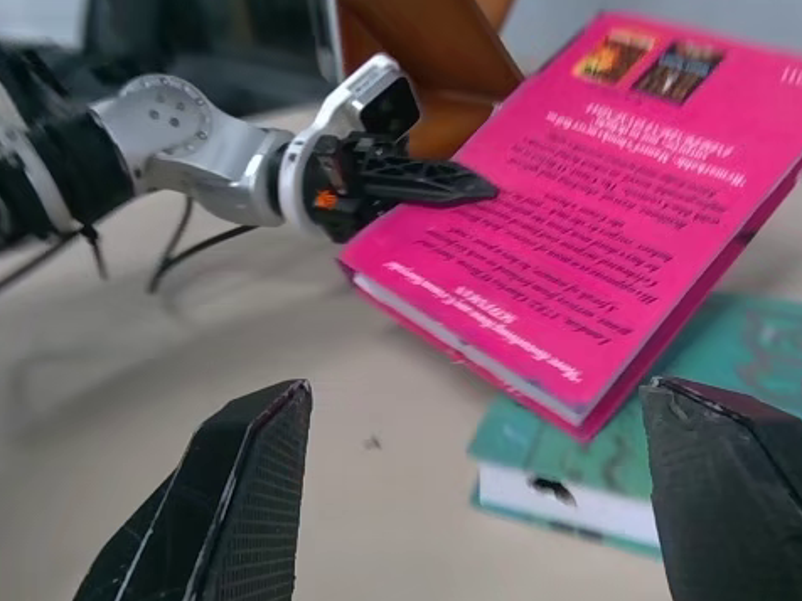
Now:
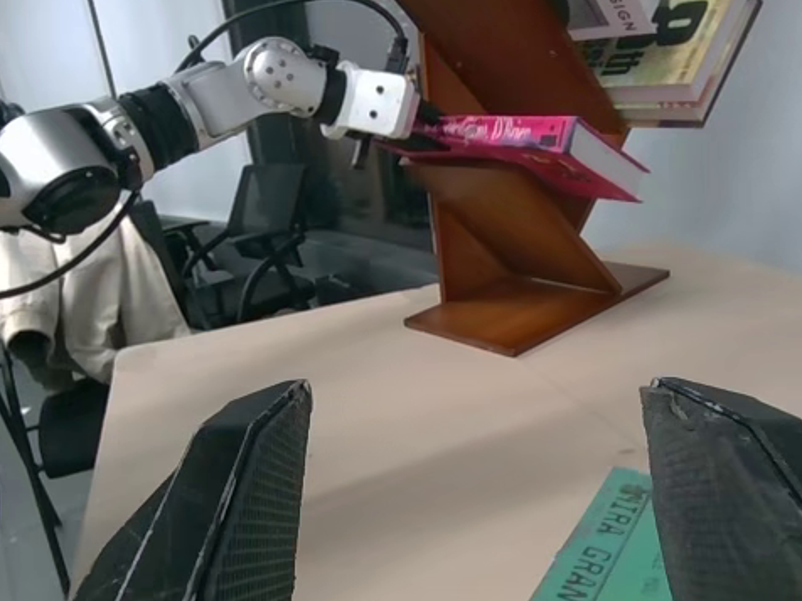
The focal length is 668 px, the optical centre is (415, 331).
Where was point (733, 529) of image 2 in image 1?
on the gripper
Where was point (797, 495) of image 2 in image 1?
on the gripper
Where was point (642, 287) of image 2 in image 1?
hidden
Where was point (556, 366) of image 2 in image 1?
hidden
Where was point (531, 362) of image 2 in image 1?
hidden
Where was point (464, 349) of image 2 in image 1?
hidden
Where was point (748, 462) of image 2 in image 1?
on the gripper
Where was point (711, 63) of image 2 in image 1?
out of view
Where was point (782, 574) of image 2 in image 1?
on the gripper
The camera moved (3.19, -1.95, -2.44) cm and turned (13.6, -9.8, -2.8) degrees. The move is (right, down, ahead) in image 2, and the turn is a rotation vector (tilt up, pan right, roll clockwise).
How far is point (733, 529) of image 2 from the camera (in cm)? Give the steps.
Match in image 1: it moves with the camera, so can't triangulate
Depth by eye ≈ 7.2 cm
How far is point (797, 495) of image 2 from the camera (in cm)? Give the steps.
Match in image 1: it moves with the camera, so can't triangulate
Depth by eye ≈ 6.7 cm
